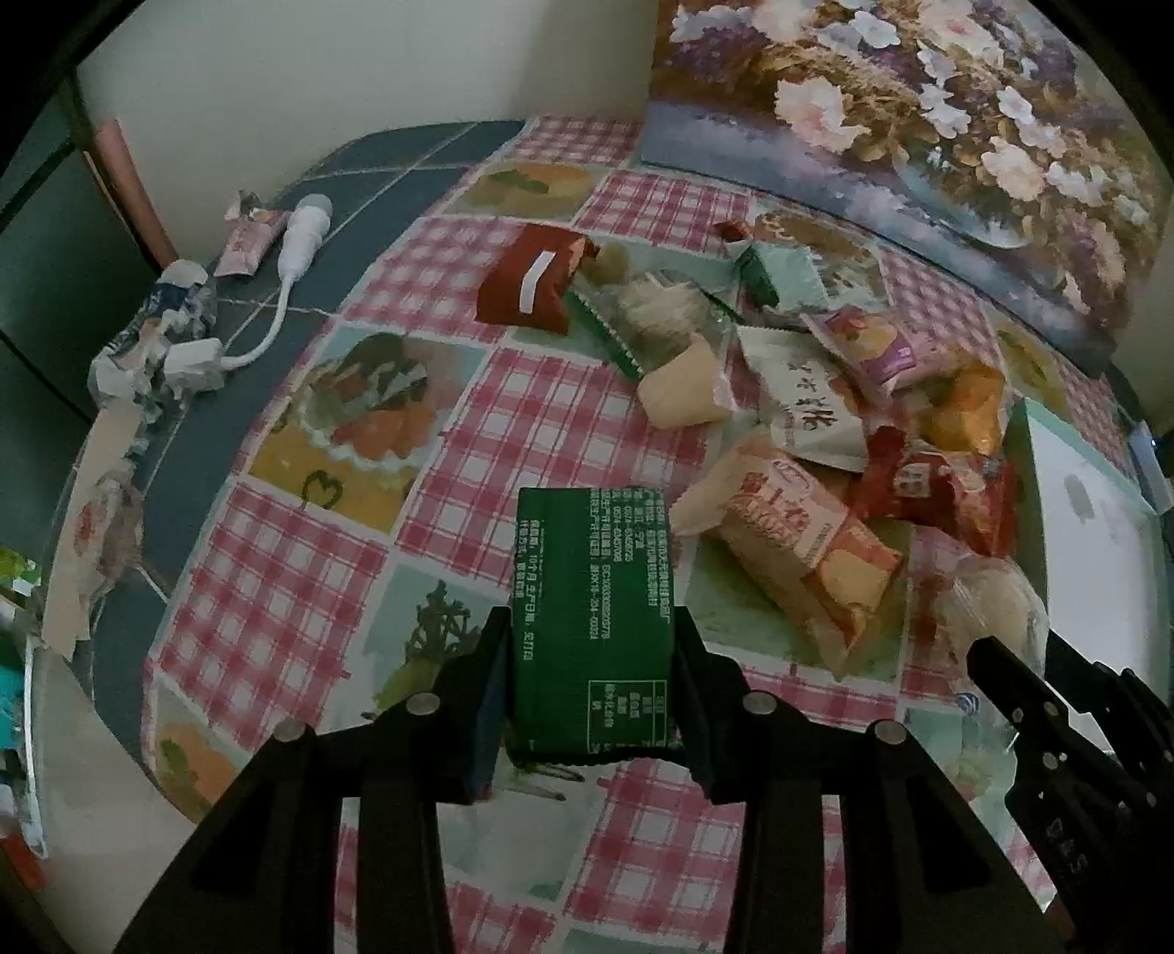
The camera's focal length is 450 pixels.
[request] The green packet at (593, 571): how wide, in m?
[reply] 0.038 meters.
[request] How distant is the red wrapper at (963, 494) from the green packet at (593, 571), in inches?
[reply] 6.4 inches.
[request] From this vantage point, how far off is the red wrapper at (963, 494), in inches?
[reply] 5.5 inches.
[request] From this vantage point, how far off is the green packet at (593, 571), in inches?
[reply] 4.3 inches.
